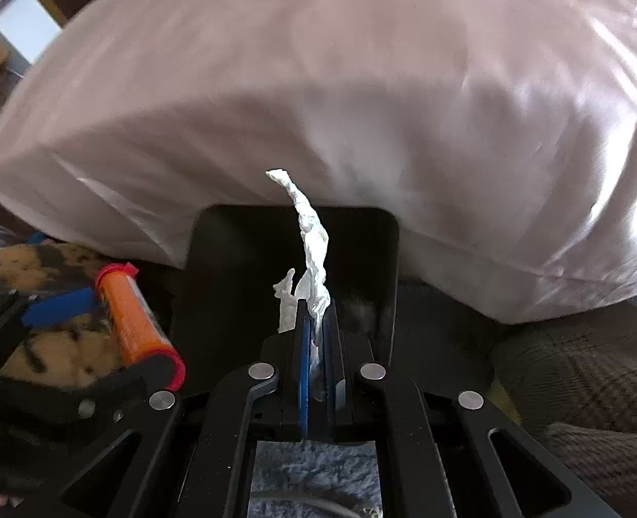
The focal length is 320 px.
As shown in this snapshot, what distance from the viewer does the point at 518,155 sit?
4.99 inches

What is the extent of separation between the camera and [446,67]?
0.103 meters

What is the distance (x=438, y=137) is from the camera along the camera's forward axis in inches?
5.22

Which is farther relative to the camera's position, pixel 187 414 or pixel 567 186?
pixel 567 186

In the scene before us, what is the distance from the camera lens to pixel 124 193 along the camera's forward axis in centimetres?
26.2

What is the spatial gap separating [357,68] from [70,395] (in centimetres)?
17.2

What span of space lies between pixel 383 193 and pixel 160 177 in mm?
179

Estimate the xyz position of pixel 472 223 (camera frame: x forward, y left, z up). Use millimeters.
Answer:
(195, -104, 22)

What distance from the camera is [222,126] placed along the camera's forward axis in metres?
0.158

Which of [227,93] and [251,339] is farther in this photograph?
[251,339]

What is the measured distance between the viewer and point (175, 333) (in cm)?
26.7

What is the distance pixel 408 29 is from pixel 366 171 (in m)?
0.088

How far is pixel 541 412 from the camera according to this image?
17.5 centimetres

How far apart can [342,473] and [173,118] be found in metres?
0.480

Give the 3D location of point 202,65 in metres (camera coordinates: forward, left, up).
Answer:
(0.138, 0.062, 0.102)

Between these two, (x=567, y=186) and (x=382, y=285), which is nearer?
(x=567, y=186)

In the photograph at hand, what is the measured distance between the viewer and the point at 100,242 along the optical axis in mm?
384

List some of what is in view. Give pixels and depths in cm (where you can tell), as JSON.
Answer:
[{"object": "black bin", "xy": [235, 244], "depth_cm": 27.6}, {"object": "crumpled white wrapper", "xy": [309, 248]}]
